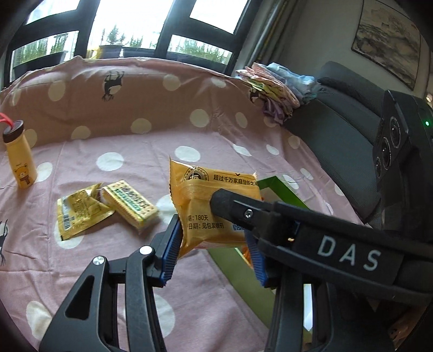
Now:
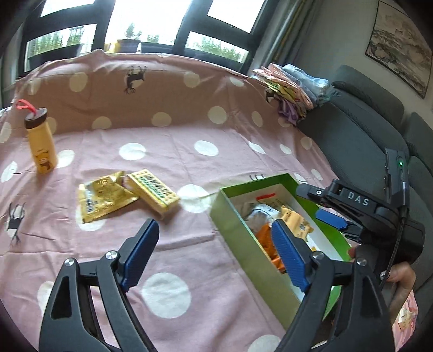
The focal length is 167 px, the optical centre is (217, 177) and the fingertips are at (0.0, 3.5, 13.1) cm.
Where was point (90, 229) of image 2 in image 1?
[68, 247]
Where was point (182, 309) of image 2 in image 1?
[166, 330]
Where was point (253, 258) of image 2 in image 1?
[239, 271]
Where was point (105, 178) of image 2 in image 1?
[80, 192]
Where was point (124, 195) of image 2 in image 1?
[100, 209]
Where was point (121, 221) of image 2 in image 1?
[99, 238]
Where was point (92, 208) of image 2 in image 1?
[69, 224]
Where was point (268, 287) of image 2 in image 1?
[257, 300]
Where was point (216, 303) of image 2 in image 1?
[204, 322]
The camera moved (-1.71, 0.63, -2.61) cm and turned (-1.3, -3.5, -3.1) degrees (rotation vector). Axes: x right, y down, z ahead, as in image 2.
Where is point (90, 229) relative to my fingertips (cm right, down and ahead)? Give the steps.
Match in image 1: (68, 247)
Lens distortion: too large to triangulate
Depth ≈ 20.4 cm
Right of the camera ≈ -20.8 cm
Down from the camera ≈ 8.6 cm
Offset = (right, down, depth) - fingertips = (-20.8, 8.6, 20.4) - (0.0, 3.5, 13.1) = (-20.8, 5.1, 7.3) cm
Is that point where the fingertips would close? no
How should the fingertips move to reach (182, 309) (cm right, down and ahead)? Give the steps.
Match in image 1: (166, 330)
Lens distortion: too large to triangulate
Depth ≈ 16.9 cm
Right of the camera ≈ -4.7 cm
Down from the camera ≈ 18.0 cm
Offset = (right, down, depth) - fingertips = (-4.7, 18.0, 16.9) - (0.0, 3.5, 13.1) = (-4.7, 14.5, 3.8) cm
Is that point where the fingertips would close? no
